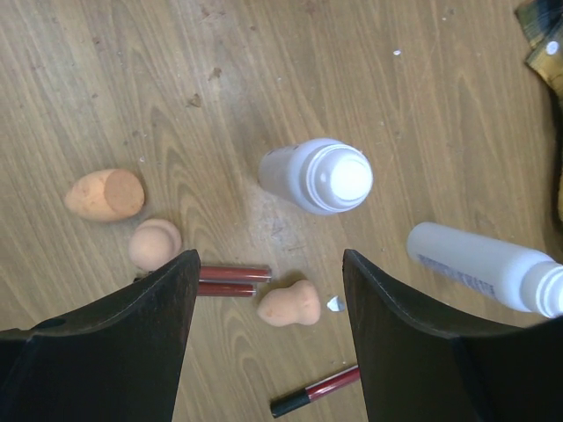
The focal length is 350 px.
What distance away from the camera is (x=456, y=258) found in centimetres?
27.5

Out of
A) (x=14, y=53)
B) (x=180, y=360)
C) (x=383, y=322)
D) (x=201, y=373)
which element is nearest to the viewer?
(x=383, y=322)

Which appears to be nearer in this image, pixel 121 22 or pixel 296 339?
pixel 121 22

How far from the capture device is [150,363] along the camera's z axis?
95 millimetres

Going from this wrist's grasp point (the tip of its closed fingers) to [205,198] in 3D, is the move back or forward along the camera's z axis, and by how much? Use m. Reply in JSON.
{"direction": "forward", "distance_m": 0.148}

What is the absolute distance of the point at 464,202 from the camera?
1.150 ft

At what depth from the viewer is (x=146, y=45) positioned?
0.271 metres

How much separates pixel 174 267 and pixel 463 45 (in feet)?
1.129

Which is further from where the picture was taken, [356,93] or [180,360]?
[356,93]

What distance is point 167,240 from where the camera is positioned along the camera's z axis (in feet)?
0.850

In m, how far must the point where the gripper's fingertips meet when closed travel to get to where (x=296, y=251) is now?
0.173

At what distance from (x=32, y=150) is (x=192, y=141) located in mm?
121

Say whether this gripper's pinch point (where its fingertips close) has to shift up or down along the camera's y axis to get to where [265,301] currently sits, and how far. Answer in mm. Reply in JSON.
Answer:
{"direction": "down", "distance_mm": 58}

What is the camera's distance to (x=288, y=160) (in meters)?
0.193

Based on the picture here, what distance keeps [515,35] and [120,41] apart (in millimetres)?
364

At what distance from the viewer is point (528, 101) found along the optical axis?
0.350 metres

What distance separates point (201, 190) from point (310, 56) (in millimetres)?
149

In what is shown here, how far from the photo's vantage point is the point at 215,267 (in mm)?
301

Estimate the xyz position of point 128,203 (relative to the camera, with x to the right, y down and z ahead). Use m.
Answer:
(-0.118, -0.007, 0.262)

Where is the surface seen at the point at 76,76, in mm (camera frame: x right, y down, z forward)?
(-161, -106, 264)

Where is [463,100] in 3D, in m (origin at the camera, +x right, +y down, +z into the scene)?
(0.175, -0.110, 0.335)

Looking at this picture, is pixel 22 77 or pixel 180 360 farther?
pixel 22 77

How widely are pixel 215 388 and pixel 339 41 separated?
33.6 cm

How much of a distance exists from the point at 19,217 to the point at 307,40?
277 mm

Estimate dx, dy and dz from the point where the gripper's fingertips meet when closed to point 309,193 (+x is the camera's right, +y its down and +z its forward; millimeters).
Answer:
(19, -29, 22)

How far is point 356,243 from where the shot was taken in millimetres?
332

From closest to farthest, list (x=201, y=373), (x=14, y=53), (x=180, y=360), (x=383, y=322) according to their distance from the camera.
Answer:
(x=383, y=322) → (x=180, y=360) → (x=14, y=53) → (x=201, y=373)
